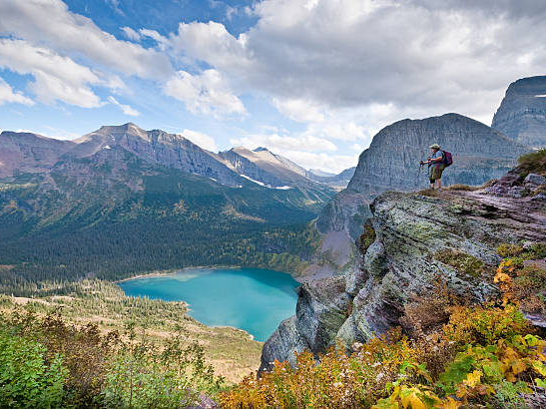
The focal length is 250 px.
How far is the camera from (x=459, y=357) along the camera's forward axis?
17.0 feet

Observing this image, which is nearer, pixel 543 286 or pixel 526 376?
pixel 526 376

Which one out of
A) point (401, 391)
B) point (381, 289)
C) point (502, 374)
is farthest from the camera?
point (381, 289)

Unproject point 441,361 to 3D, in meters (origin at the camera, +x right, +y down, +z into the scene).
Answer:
(4.04, 3.80, 6.21)

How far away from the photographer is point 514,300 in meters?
7.90

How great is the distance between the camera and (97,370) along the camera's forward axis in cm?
951

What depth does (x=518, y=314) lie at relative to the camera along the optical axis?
21.6 feet

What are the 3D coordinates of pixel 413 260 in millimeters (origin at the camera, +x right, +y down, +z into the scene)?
(8011, 3256, 14707)

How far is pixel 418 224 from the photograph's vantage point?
1533 centimetres

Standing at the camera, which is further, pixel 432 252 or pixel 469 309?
pixel 432 252

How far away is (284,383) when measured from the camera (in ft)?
25.6

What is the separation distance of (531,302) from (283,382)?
747cm

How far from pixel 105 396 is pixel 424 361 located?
1021 cm

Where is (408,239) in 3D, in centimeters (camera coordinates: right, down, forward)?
(820, 218, 1559)

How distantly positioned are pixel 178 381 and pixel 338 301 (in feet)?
60.2

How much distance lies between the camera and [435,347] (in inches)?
257

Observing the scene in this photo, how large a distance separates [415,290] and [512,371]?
980 cm

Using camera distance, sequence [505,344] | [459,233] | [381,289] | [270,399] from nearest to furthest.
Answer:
[505,344] < [270,399] < [459,233] < [381,289]

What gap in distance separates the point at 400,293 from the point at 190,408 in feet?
40.0

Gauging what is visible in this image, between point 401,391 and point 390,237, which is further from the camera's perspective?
point 390,237

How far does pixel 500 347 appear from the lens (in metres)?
5.79

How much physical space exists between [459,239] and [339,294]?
15.0 meters

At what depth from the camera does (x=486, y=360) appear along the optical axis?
4.71m
